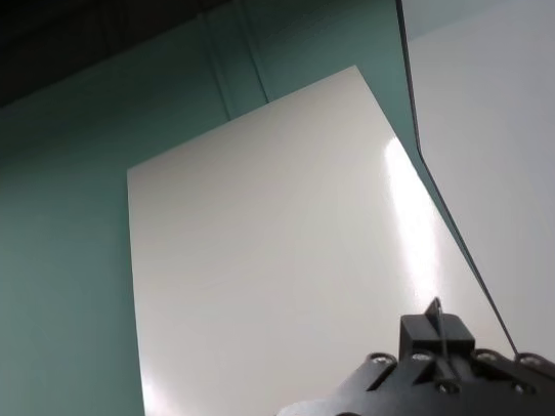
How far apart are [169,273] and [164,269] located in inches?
0.92

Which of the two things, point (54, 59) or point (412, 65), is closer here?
point (412, 65)

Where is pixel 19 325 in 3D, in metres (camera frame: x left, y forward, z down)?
(0.828, 1.993, 0.378)

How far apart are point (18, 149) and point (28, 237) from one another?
388 mm

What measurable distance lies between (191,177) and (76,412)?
30.17 inches

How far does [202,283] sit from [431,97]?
100.3 cm

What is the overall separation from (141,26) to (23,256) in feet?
3.153

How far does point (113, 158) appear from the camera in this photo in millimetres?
2163

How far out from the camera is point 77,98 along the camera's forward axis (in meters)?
2.338

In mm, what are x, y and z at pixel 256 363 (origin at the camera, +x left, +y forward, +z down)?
(49, 1444, 365)

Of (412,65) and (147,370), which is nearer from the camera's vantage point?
(412,65)

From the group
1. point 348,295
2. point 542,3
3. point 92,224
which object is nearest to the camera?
point 542,3

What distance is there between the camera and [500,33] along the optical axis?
62.3 centimetres

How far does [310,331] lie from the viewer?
1445 mm

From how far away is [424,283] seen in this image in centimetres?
142.4

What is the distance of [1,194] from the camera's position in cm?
226.3

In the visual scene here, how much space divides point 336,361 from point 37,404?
3.279 feet

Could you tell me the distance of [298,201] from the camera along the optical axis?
5.588ft

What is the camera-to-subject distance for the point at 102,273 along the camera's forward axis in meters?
1.960

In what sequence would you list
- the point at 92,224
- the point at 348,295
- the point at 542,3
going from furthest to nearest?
the point at 92,224 > the point at 348,295 > the point at 542,3

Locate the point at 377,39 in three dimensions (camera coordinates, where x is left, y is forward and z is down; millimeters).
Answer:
(-324, 2048, -547)

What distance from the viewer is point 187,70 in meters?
2.234

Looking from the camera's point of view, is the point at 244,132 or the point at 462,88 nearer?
the point at 462,88
